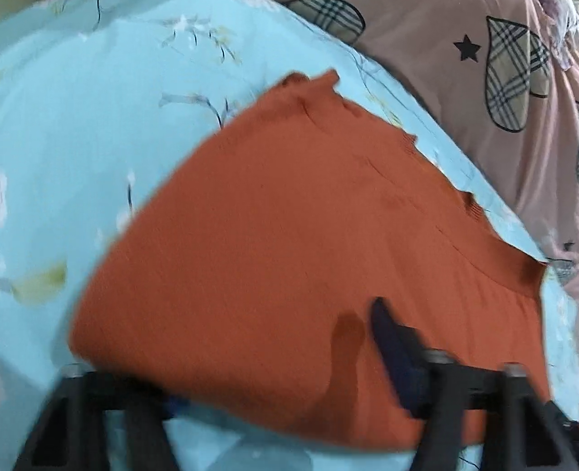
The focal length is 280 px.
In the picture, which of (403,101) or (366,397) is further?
(403,101)

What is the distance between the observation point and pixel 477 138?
38.7 centimetres

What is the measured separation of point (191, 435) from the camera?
85mm

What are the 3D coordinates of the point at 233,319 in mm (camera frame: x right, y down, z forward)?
(-24, 36, 113)

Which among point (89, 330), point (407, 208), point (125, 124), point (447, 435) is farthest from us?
point (407, 208)

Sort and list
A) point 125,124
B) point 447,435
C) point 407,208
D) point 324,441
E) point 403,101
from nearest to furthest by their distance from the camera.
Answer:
point 447,435
point 324,441
point 125,124
point 407,208
point 403,101

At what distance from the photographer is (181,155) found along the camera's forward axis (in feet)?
0.466

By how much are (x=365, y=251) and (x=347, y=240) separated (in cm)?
1.5

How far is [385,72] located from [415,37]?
81mm

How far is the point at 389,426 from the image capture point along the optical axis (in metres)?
0.119

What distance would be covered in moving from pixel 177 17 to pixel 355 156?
23.1 centimetres

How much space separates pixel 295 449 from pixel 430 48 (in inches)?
19.08

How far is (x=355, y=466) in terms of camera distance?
0.335ft

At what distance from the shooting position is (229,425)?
3.65 inches

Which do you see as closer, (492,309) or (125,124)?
(125,124)

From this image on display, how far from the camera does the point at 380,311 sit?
4.34 inches

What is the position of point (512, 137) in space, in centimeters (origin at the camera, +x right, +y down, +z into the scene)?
(39.3, -16.9, 35.5)

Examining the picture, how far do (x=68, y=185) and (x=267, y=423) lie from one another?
135mm

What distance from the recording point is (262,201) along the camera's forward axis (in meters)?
0.152

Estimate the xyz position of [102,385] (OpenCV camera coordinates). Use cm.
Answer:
(-5.8, 4.7, 6.4)

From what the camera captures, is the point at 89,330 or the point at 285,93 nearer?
the point at 89,330

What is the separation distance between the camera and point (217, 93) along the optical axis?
181 millimetres

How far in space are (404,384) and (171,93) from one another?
0.202m
